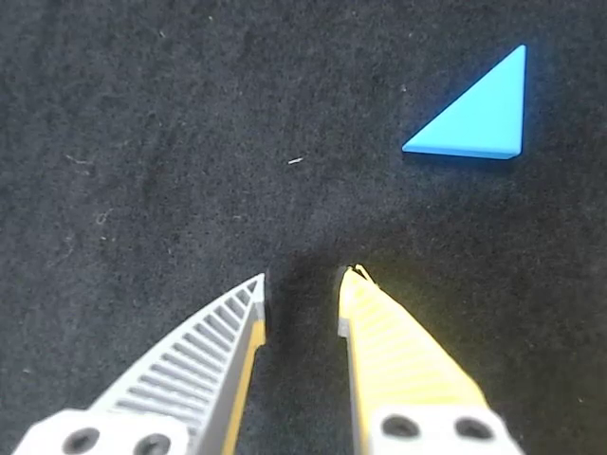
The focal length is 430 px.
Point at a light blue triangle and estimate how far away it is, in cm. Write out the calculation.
Location: (479, 114)
Endpoints: (461, 95), (514, 157)
Size in pixels = √((514 - 461)² + (157 - 95)²) = 82 px
True size ≈ 2.4 cm
Depth = focal length × true size / size in pixels = 430 × 2.4 / 82 = 12.6 cm
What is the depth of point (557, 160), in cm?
13.7
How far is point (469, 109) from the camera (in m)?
0.127
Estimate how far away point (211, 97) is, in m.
0.133
